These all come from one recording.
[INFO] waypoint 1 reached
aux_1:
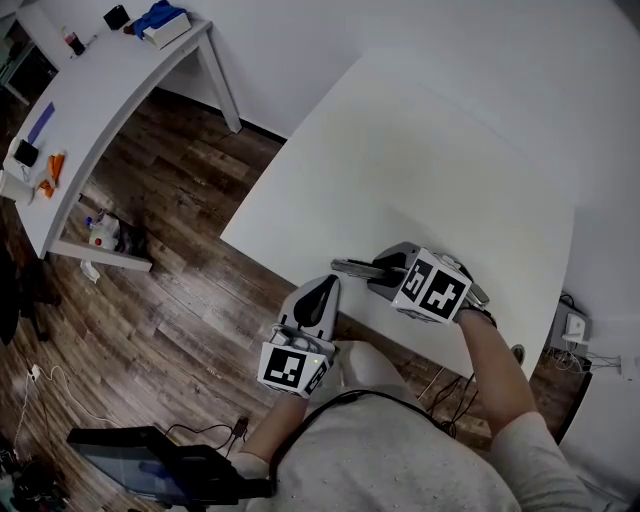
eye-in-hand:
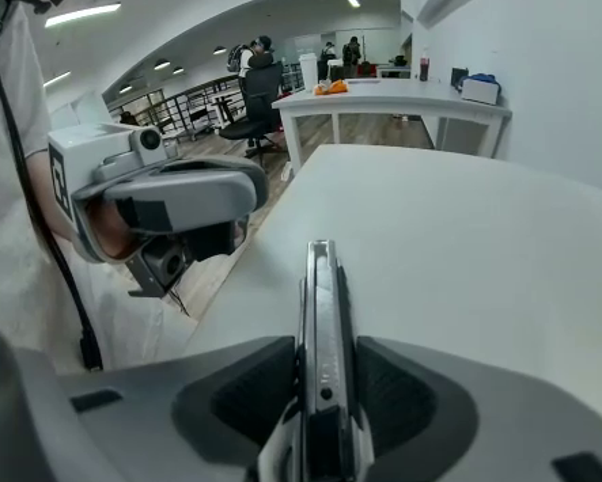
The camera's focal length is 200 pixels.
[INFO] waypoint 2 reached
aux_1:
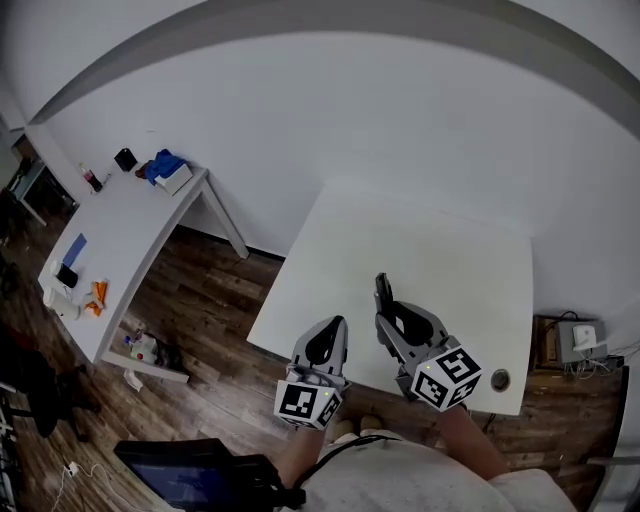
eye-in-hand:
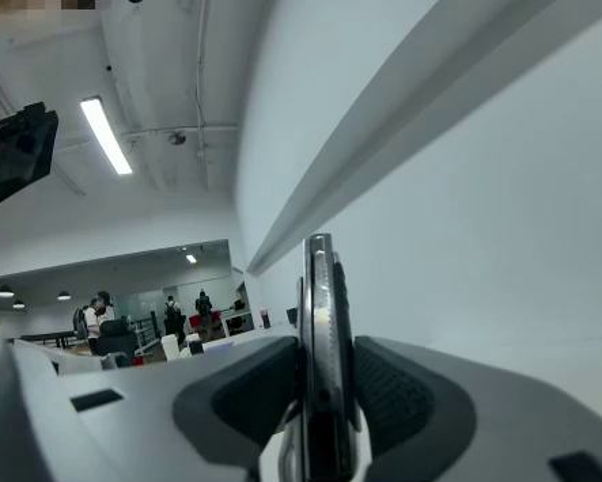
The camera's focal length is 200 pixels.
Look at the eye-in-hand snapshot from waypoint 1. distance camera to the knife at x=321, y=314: 0.4 ft
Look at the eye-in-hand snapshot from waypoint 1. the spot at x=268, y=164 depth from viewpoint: 6.8 ft
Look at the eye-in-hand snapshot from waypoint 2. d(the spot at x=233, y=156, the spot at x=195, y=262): 11.5 ft
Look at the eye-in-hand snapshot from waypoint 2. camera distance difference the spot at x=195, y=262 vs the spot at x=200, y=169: 6.5 ft
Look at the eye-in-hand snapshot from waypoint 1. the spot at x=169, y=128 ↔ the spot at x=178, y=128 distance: 1.0 ft
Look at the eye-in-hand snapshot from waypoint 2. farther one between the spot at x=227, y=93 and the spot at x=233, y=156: The spot at x=233, y=156
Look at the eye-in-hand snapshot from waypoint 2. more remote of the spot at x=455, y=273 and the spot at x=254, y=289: The spot at x=254, y=289
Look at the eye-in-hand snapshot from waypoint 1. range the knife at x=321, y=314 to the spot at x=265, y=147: 8.1 ft
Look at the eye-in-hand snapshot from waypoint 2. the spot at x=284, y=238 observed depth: 5.5 ft
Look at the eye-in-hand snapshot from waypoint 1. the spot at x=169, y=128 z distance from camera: 12.2 ft
